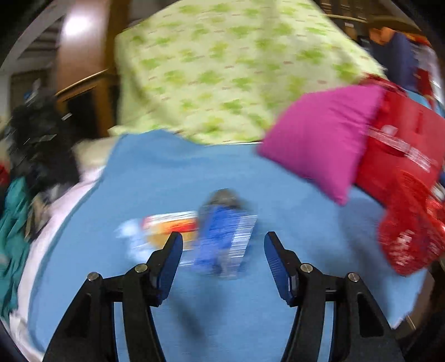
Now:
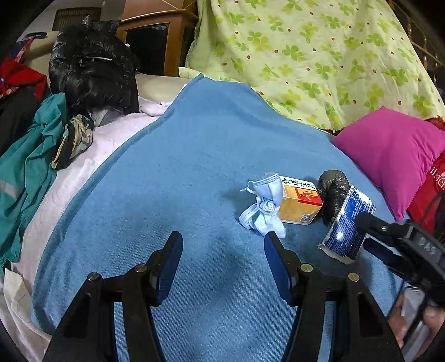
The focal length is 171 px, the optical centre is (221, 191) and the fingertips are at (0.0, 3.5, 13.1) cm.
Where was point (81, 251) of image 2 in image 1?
[57, 294]
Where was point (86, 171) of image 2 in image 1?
[49, 239]
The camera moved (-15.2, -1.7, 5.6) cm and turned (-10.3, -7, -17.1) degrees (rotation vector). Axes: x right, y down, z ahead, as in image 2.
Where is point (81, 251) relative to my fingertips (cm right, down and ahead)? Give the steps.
In image 1: (57, 294)
Lens distortion: too large to triangulate
Depth by eye ≈ 14.3 cm
Right of the camera ≈ -16.7 cm
Down from the camera ≈ 7.1 cm
From the fingertips = (right, down, depth) - fingertips = (-16.7, 7.1, 14.3) - (0.0, 3.5, 13.1) = (-16.7, 3.6, 1.2) cm
Between the fingers? no
